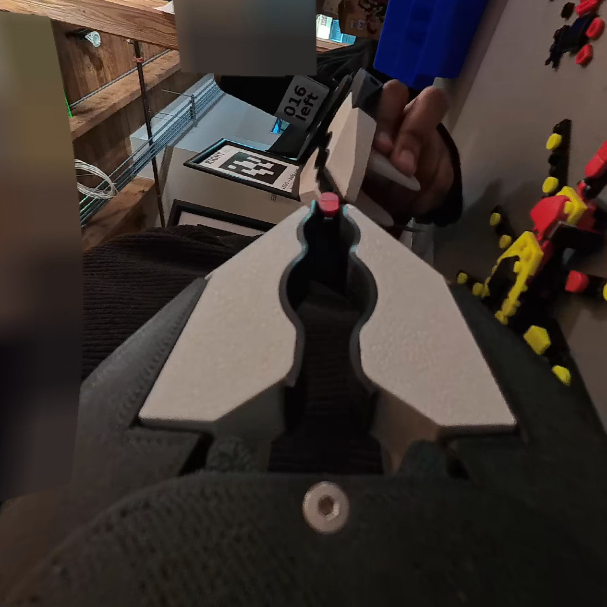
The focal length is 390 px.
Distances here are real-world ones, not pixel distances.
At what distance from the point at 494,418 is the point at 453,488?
0.68 inches

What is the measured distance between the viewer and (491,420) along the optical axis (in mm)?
66

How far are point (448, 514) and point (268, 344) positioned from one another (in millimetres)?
42

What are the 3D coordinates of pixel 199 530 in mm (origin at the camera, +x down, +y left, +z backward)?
(27, 12, -54)

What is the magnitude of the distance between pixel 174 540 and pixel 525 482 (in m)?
0.048

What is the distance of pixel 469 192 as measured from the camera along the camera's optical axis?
0.298 m

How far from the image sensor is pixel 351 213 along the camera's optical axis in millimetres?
121

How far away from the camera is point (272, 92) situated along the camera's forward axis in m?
0.265

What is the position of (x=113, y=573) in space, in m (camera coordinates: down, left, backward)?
(0.030, 0.021, -0.052)

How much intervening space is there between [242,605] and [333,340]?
26.8 cm

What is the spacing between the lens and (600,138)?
0.146 metres

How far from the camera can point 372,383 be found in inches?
2.87

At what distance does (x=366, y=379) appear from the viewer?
7.4cm

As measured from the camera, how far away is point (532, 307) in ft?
0.550

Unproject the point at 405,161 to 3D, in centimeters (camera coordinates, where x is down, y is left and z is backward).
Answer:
(-8.3, -5.9, -20.7)

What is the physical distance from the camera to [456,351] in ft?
0.252

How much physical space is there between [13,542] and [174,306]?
45 millimetres
